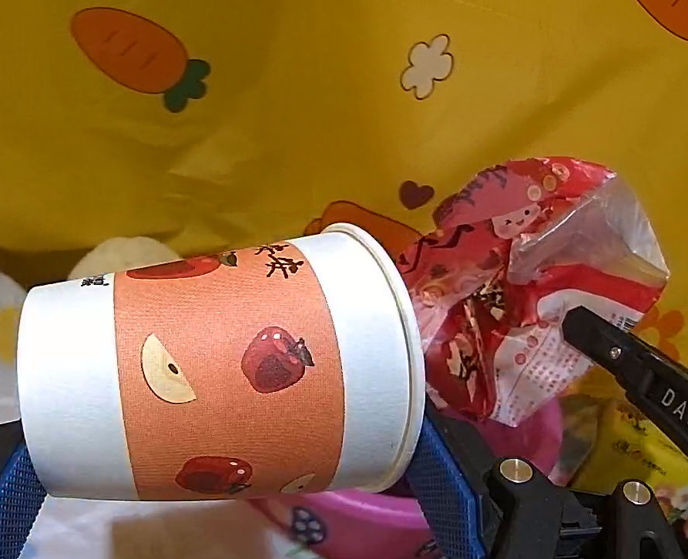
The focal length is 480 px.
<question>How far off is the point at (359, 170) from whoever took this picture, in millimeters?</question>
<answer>I'd say 491mm.</answer>
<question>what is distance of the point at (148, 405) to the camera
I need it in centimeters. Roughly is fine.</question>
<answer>8cm from the camera.</answer>
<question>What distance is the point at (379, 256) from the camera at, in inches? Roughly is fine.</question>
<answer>4in, roughly.</answer>
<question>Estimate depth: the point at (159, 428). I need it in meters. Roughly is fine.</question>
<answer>Depth: 0.08m.</answer>
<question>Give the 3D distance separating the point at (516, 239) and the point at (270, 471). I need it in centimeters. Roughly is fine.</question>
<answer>Somewhere around 15cm.</answer>
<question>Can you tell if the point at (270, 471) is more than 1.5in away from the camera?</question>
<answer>Yes.</answer>
